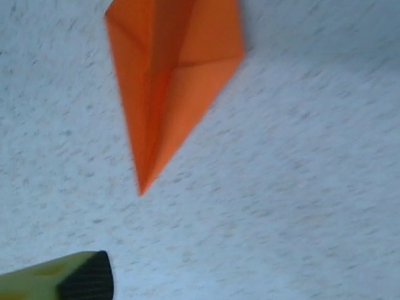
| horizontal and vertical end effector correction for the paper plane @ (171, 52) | left: 6.4 centimetres, up: 0.2 centimetres |
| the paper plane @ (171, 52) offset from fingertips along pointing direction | 21.0 centimetres |
